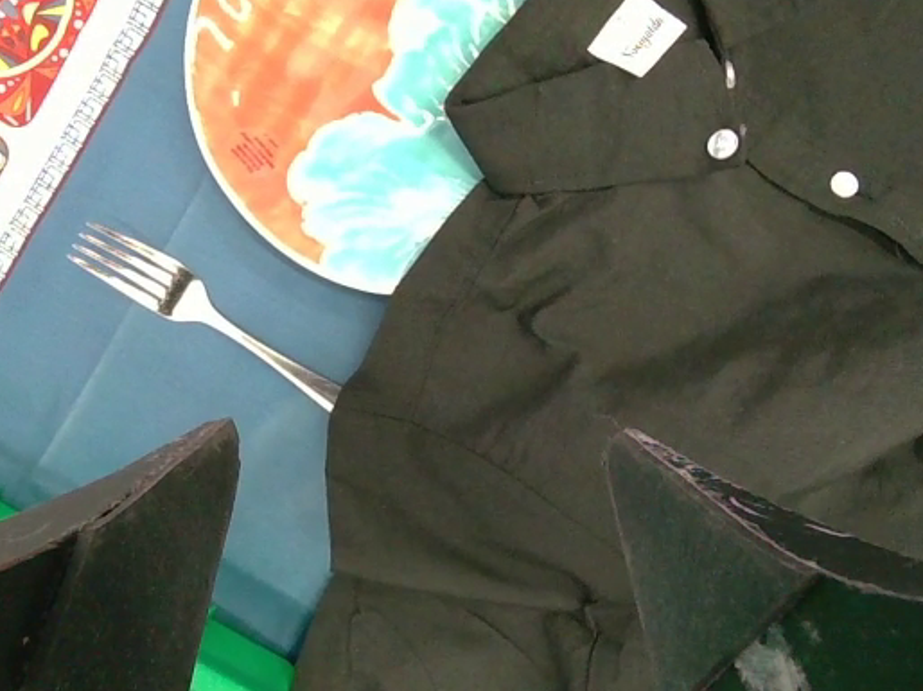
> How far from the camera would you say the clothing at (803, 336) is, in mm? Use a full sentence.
In this image, the depth of the clothing at (803, 336) is roughly 283 millimeters.
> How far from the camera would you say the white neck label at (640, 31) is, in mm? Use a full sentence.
In this image, the depth of the white neck label at (640, 31) is roughly 280 millimeters.
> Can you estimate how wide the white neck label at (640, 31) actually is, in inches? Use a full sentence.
The real-world width of the white neck label at (640, 31) is close to 1.0 inches.
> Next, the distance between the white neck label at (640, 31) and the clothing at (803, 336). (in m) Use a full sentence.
The white neck label at (640, 31) and the clothing at (803, 336) are 0.140 meters apart.
